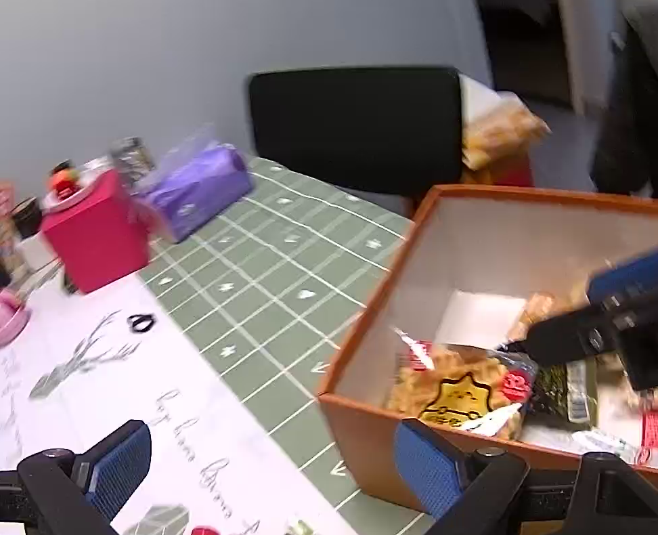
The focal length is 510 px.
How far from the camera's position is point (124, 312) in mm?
602

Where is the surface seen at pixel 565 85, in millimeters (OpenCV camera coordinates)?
(1218, -934, 2260)

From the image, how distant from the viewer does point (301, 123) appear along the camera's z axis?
0.801 meters

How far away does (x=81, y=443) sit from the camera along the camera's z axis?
437 millimetres

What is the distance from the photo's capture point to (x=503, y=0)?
228.6 cm

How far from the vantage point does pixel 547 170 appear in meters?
1.899

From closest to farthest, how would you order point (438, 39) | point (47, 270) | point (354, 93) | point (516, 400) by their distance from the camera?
point (516, 400), point (354, 93), point (47, 270), point (438, 39)

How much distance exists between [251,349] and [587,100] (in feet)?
7.442

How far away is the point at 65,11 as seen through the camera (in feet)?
2.414

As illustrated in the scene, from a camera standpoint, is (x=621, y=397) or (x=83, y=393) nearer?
(x=621, y=397)

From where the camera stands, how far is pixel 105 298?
64.2 centimetres

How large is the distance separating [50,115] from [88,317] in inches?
16.95

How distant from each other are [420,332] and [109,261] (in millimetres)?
466

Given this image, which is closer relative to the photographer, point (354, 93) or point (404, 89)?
point (404, 89)

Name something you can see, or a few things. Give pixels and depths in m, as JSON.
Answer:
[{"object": "dark green packet", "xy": [564, 391], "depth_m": 0.325}]

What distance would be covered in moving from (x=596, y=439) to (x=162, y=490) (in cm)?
33.8

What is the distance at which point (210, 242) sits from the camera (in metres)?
0.674

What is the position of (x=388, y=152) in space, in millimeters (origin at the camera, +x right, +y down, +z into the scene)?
(86, -165, 706)
